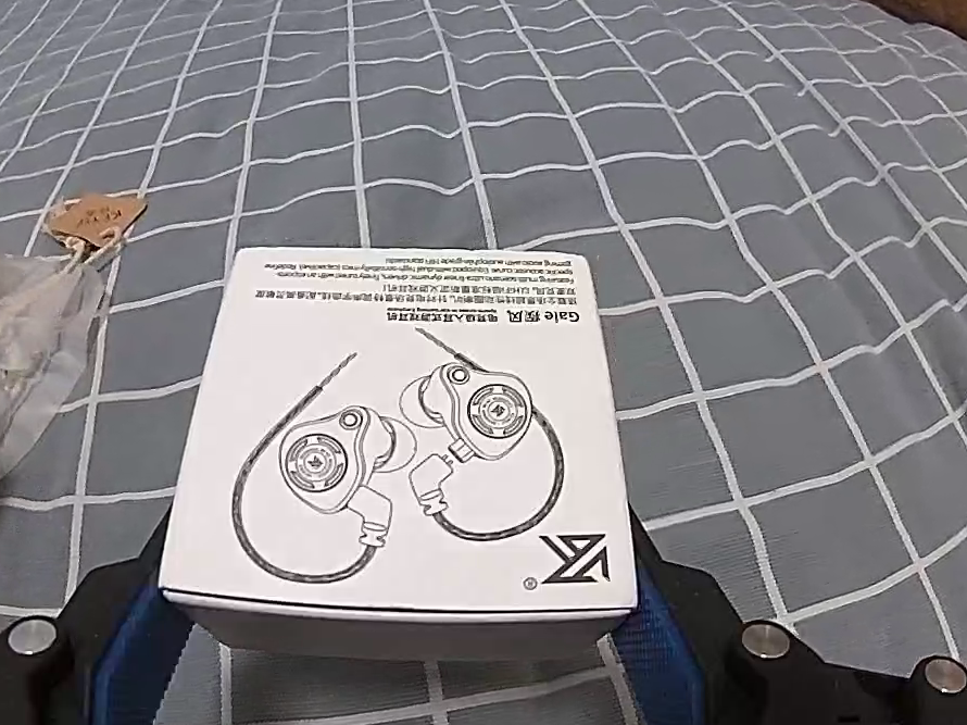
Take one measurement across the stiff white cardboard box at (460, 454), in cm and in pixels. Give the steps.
Actual size: about 6.8 cm
Opposite edges: (183, 451), (620, 457)
Size in pixels = sqrt((620 - 183)^2 + (457 - 451)^2) = 437 px
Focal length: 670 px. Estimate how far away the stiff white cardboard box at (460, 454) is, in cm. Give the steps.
Distance = focal length * actual size / size in pixels = 670 * 6.8 / 437 = 10.4 cm
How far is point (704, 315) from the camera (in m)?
0.210
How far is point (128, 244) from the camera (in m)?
0.254
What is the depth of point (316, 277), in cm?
12.3
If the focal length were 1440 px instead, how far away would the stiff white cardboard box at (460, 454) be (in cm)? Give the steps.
Distance = focal length * actual size / size in pixels = 1440 * 6.8 / 437 = 22.4 cm
